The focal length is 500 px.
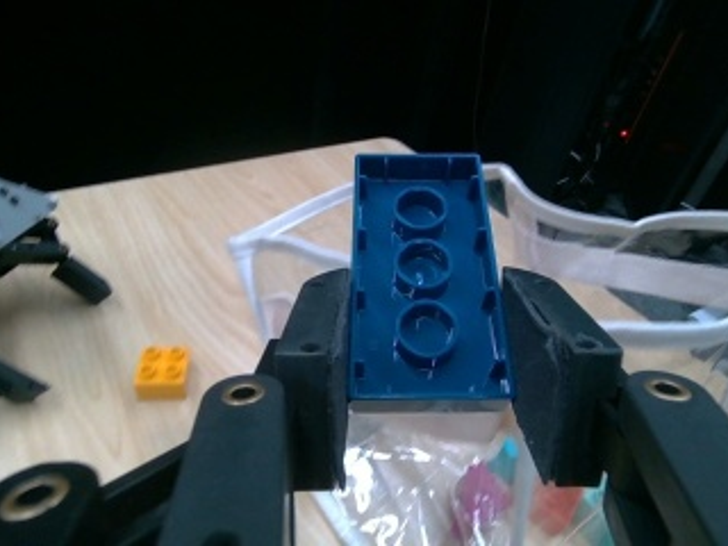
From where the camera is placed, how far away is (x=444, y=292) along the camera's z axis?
103mm

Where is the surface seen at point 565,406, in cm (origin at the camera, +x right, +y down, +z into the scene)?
(3.0, 2.0, 7.1)

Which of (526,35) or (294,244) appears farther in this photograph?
(526,35)

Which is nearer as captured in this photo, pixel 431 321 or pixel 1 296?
pixel 431 321

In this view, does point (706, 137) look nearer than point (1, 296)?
No

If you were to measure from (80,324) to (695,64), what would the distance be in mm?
1976

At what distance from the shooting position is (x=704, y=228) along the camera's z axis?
0.277 metres

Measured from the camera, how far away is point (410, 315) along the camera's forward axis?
0.314 ft

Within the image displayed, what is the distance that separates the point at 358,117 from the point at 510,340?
5.499 ft

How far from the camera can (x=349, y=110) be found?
1636 millimetres

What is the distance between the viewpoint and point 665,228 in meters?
0.280

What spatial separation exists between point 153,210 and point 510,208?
0.370 m

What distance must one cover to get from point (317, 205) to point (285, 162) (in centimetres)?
32.1

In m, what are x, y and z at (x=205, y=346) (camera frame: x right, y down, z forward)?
(-0.122, 0.057, 0.389)

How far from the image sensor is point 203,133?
1401 millimetres

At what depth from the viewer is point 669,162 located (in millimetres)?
1609

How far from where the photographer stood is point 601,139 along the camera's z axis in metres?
1.867

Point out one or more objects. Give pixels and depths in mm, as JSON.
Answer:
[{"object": "blue brick", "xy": [424, 294], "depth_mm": 99}]
